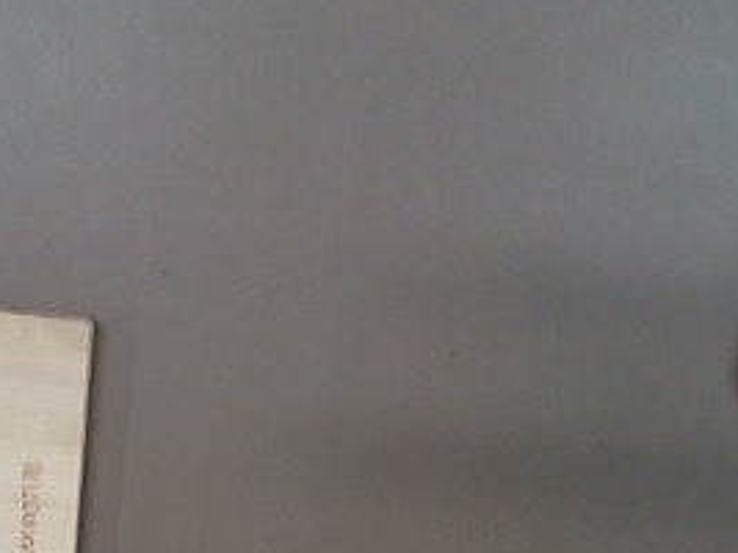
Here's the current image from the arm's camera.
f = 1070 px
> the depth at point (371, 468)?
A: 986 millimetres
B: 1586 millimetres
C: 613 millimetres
C: 613 millimetres
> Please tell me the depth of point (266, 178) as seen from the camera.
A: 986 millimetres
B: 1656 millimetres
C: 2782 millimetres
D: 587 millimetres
D: 587 millimetres
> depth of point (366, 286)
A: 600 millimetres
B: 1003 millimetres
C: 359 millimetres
A: 600 millimetres
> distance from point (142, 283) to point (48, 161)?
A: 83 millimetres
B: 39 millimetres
A: 83 millimetres
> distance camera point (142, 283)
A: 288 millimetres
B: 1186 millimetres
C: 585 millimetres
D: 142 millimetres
C: 585 millimetres
